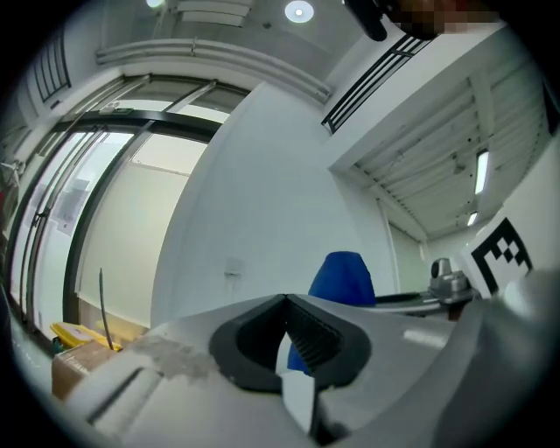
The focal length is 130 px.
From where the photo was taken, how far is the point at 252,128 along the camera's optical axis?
109.2 centimetres

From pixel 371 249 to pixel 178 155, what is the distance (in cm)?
226.9

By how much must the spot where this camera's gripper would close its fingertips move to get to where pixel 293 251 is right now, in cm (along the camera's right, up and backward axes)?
(5.4, -10.8, -71.8)

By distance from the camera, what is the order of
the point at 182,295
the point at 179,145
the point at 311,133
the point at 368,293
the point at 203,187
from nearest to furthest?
the point at 368,293 → the point at 182,295 → the point at 203,187 → the point at 179,145 → the point at 311,133

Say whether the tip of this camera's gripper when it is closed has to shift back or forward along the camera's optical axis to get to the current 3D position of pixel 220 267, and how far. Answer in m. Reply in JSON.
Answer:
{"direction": "forward", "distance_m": 0.494}

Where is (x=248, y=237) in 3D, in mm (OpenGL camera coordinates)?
(-201, -64, -726)

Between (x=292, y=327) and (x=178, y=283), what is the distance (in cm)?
65.0

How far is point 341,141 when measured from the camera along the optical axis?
1.257 metres

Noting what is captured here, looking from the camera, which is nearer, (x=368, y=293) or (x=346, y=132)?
(x=368, y=293)

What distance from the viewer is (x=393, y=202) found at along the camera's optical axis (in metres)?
2.001

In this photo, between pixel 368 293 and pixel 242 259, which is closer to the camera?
pixel 368 293

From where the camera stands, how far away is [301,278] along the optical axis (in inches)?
30.81

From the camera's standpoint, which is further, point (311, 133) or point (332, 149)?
point (311, 133)

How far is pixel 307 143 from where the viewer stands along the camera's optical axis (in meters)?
1.428

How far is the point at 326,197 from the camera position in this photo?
1.191 m

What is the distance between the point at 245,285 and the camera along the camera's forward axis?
628 mm

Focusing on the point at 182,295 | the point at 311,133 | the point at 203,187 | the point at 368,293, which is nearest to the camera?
the point at 368,293

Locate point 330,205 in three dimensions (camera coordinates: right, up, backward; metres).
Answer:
(0.432, 0.196, -1.178)

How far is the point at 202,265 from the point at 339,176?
1.614 metres

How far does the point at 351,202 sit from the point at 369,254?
0.603 metres

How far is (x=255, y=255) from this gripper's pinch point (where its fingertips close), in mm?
632

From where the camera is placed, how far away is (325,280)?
0.491ft

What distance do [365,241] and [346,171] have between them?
2.907 feet

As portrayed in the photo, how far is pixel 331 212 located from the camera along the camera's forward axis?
1146 millimetres

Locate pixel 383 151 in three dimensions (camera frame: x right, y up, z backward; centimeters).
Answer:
(130.3, 97.5, -134.2)

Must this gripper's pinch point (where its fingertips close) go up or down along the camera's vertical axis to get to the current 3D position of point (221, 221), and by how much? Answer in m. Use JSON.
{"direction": "up", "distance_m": 0.078}

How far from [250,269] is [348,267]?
2.019ft
